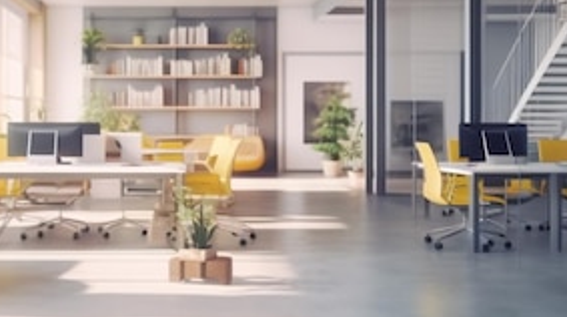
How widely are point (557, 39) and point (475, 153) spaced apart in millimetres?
5348

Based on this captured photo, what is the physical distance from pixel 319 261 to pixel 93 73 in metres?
10.0

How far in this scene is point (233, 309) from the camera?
5107mm

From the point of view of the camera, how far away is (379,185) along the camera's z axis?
42.4ft

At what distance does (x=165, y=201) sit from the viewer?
7.92m

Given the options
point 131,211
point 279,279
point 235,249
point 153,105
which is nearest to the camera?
point 279,279

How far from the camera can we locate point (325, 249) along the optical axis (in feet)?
24.4

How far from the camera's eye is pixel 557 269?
6.83 meters

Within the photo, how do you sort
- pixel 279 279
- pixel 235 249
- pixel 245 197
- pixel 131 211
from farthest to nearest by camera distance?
pixel 245 197
pixel 131 211
pixel 235 249
pixel 279 279

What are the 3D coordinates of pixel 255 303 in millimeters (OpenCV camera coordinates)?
(-181, 885, 5273)

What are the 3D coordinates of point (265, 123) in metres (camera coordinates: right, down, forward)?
(-0.37, -0.70, 16.74)

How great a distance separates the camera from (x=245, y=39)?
16225 millimetres

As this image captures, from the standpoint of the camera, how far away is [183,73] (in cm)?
1601

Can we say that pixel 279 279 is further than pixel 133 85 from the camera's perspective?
No

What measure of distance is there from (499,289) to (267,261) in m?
1.77

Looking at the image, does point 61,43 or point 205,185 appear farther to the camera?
point 61,43

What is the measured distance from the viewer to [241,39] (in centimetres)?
1618

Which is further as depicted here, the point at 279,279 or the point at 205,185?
the point at 205,185

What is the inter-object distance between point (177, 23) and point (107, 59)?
1.57 m

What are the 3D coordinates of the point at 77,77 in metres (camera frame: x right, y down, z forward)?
(-4.06, -1.59, 16.20)

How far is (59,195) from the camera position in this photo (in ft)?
35.5

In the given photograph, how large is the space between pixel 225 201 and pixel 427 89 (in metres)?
3.31

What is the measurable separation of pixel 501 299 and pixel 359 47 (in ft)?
39.5
